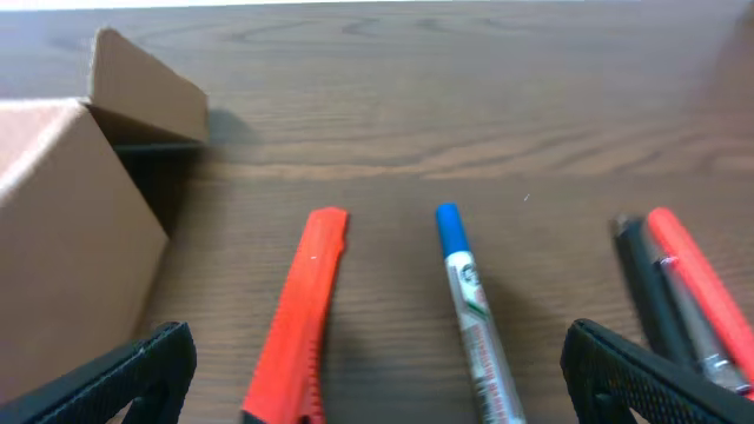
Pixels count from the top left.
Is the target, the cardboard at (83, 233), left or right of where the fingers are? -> Left
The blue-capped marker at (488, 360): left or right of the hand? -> Right
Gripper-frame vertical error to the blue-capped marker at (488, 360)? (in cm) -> 6.6 centimeters down
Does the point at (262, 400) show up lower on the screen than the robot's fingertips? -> Yep
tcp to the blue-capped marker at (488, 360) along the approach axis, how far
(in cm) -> 6.0 centimeters
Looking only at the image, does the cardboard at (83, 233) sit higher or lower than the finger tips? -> Higher
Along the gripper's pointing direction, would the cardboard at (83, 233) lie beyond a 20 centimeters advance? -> Nope
